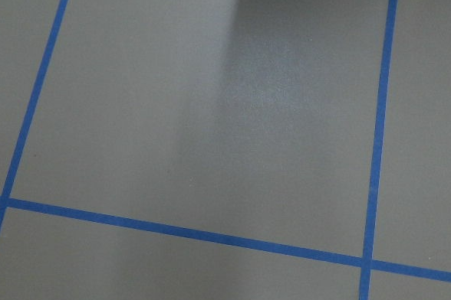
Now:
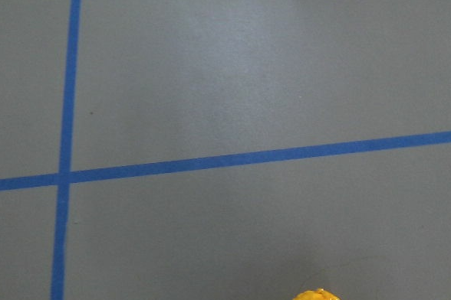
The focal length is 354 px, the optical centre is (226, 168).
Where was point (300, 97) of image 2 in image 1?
[211, 194]
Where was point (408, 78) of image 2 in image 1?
[296, 203]
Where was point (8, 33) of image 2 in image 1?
[27, 81]
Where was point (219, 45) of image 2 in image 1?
[169, 134]
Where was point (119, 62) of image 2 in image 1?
[95, 127]
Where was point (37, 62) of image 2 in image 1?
[41, 111]
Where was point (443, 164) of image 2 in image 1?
[290, 276]
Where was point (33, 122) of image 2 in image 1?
[26, 157]
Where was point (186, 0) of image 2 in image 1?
[159, 89]
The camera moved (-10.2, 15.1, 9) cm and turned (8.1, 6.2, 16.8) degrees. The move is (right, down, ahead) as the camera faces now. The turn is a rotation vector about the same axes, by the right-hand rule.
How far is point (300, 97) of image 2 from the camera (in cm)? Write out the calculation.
Match in image 1: (211, 194)
Lens distortion: small
With the camera's turn undone = (211, 194) rotated by (-8.1, -6.2, -16.8) degrees = (188, 254)
Parallax in y = 254 − 97 = 157 px
Pixels from centre = 254 − 168 = 86 px
Depth = (focal length × move down − pixels from centre × move ahead) ÷ parallax = (354 × 15.1 − 86 × 9) ÷ 157 = (5345.4 − 774) ÷ 157 = 4571.4 ÷ 157 = 29.1 cm
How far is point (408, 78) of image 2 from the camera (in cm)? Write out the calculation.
Match in image 1: (296, 203)
Lens distortion: small
With the camera's turn undone = (296, 203) rotated by (-8.1, -6.2, -16.8) degrees = (273, 236)
Parallax in y = 236 − 78 = 158 px
Pixels from centre = 236 − 168 = 68 px
Depth = (focal length × move down − pixels from centre × move ahead) ÷ parallax = (354 × 15.1 − 68 × 9) ÷ 158 = (5345.4 − 612) ÷ 158 = 4733.4 ÷ 158 = 30.0 cm
